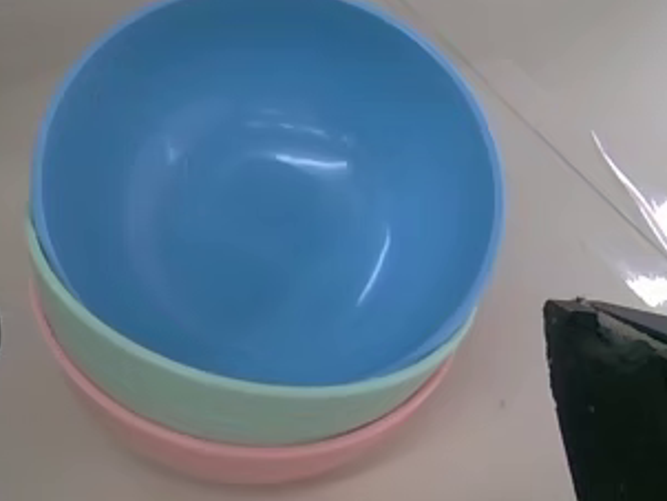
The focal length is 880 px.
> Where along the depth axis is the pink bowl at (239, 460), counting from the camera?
23.2 centimetres
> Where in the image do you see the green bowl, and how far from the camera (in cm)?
(250, 411), 21.2 centimetres
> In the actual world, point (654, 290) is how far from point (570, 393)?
29.9 centimetres
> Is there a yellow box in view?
no
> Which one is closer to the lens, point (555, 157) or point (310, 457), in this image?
point (310, 457)
